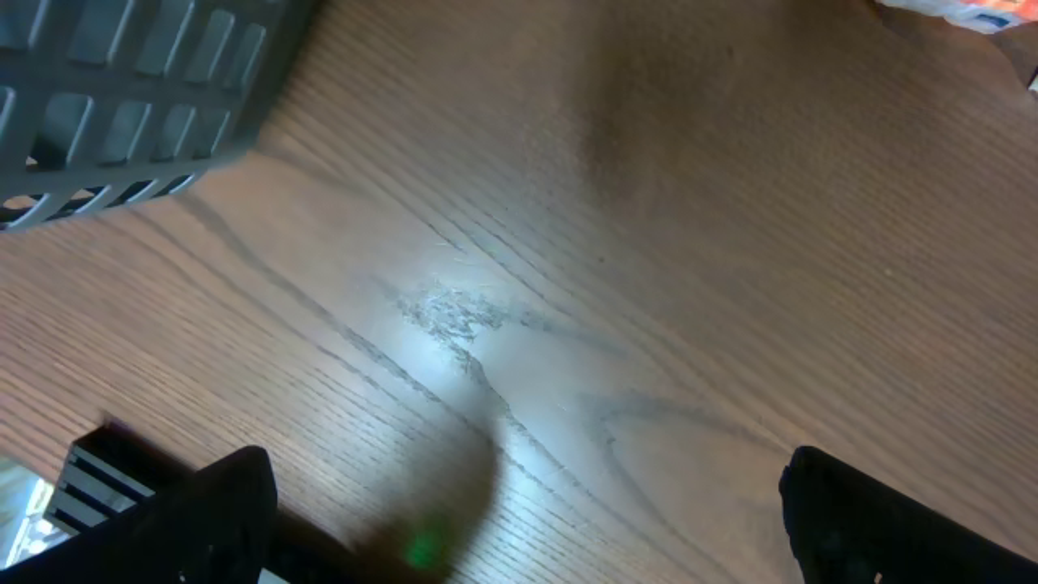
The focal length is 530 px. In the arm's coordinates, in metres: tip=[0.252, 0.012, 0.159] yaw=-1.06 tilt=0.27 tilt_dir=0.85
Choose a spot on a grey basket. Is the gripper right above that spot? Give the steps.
Grey basket: at (141, 80)
Spot straight below the gripper: (552, 294)
Gap right in the picture ≈ -0.122 m
Gap up in the picture ≈ 0.082 m
Picture right, in the arm's axes = (cos(yaw), sin(yaw)) = (cos(-1.06), sin(-1.06)) = (0.489, -0.872)
Picture up, in the arm's axes = (-sin(yaw), cos(yaw)) = (0.872, 0.489)
Move = gap right × picture right + gap up × picture up = -0.122 × (0.489, -0.872) + 0.082 × (0.872, 0.489) = (0.012, 0.146) m
Target = tip + move = (0.252, 0.012) + (0.012, 0.146) = (0.264, 0.158) m
Distance to move = √(0.012² + 0.146²) = 0.146 m
Lined up (within 0.02 m)? 0.146 ≥ 0.02, so no
